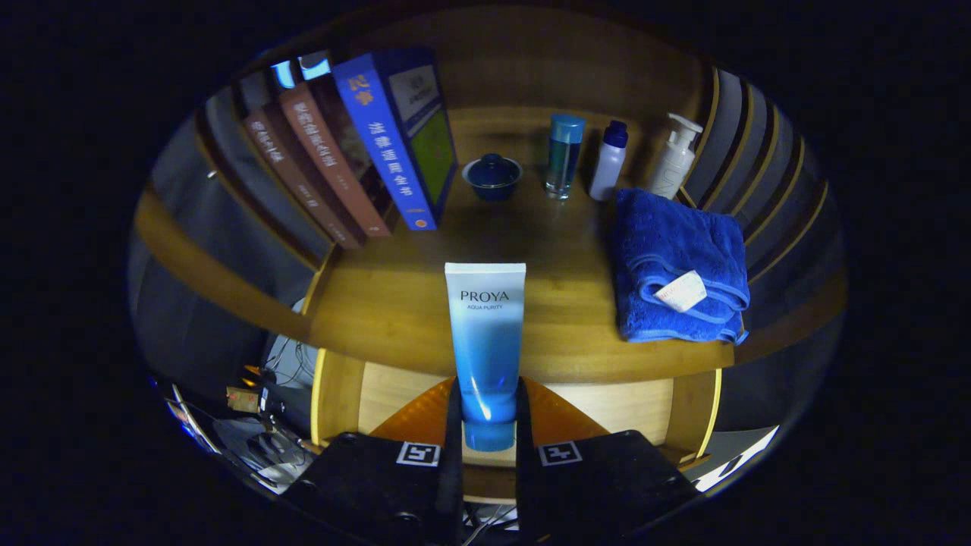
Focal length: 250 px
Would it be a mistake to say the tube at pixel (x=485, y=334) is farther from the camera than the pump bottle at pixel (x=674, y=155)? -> yes
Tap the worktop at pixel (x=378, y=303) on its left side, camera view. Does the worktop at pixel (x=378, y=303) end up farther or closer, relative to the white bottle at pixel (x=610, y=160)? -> closer
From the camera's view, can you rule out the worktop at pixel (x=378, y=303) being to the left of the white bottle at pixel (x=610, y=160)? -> no
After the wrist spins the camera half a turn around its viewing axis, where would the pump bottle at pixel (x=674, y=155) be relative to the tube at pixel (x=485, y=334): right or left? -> left
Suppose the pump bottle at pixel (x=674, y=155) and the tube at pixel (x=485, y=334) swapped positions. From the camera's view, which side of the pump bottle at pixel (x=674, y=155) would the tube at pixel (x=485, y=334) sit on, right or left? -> right
